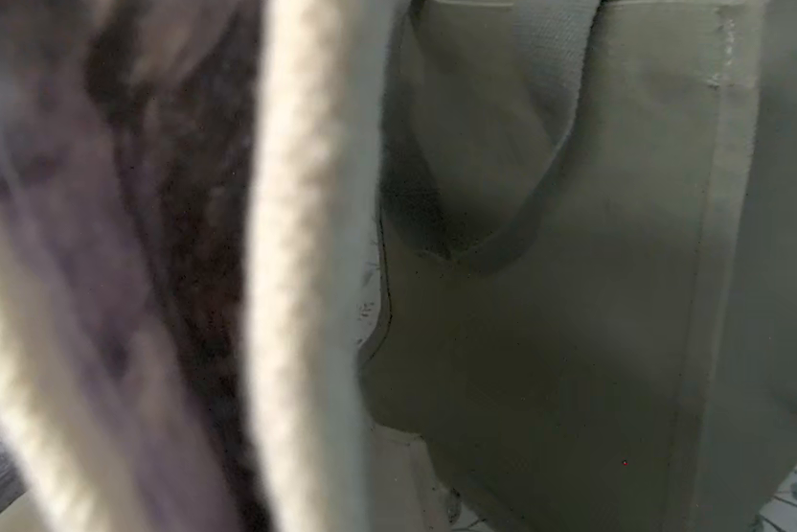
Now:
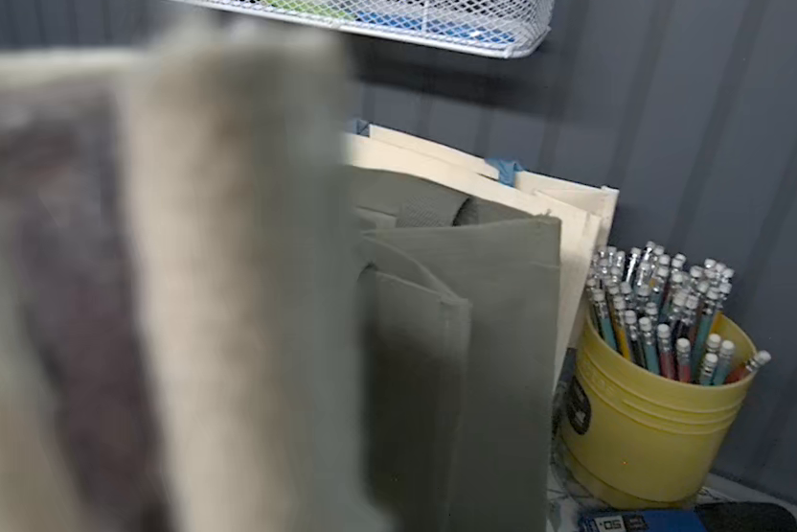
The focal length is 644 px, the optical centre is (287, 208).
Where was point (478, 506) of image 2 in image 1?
[754, 310]
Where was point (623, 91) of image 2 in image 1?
out of view
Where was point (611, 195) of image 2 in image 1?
out of view
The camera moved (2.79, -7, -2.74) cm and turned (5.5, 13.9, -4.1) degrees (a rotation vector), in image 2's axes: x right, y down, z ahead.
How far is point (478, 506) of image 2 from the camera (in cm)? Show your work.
Same point in image 1: (754, 310)
Lens distortion: small, but non-square pixels can throw off triangulation
Estimated depth: about 36.8 cm
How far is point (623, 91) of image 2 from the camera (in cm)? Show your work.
Same point in image 1: out of view, so can't triangulate
Estimated depth: about 50.7 cm
